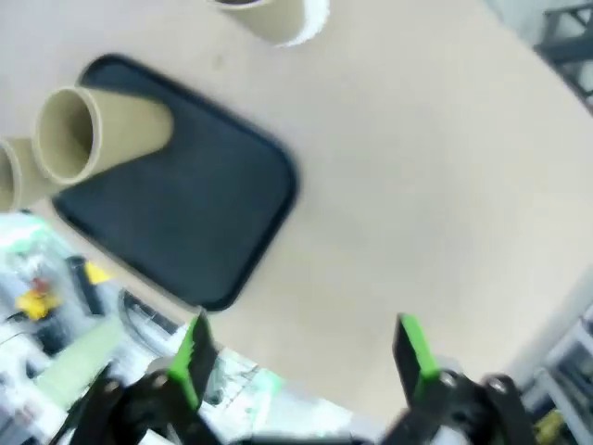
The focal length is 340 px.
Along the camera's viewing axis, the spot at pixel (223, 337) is 0.469 m out.
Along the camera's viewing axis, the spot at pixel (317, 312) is 0.439 m out.
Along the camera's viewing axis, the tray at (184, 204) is 0.402 m out.
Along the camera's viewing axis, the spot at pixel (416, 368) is 0.103 m out.
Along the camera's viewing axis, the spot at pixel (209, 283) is 0.435 m out.
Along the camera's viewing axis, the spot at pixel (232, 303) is 0.432 m out.
